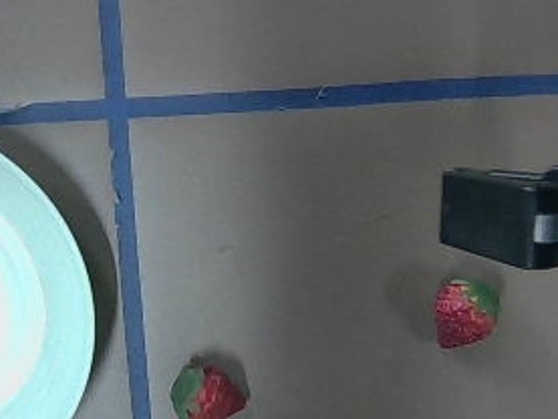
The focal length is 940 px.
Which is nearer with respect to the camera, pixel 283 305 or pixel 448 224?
pixel 448 224

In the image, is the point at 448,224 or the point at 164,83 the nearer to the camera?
the point at 448,224

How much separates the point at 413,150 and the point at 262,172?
2.95 inches

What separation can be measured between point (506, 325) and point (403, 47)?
0.492ft

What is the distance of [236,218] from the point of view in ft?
1.539

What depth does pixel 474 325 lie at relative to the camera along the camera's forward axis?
0.449m

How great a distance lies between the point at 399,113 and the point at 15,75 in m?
0.186

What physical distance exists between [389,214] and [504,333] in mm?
87

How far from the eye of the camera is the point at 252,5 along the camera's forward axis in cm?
45.3

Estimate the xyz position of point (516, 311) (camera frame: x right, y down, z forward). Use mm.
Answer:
(121, 52, 479)

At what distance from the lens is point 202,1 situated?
453mm

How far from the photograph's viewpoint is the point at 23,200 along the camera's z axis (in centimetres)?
45.1

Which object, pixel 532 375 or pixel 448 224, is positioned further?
pixel 532 375

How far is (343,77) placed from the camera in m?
0.459

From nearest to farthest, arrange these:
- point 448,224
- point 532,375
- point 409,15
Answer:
point 448,224 < point 409,15 < point 532,375

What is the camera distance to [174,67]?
18.00 inches

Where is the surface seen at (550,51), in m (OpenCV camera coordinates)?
(0.131, -0.076, 0.459)

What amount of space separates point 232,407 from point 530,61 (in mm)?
224

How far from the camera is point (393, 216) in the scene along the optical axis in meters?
0.470

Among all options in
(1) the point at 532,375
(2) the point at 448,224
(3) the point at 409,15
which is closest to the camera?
(2) the point at 448,224

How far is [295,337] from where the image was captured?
0.479 meters

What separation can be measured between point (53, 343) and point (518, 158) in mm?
248

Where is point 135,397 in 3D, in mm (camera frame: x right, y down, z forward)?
(-74, 98, 483)
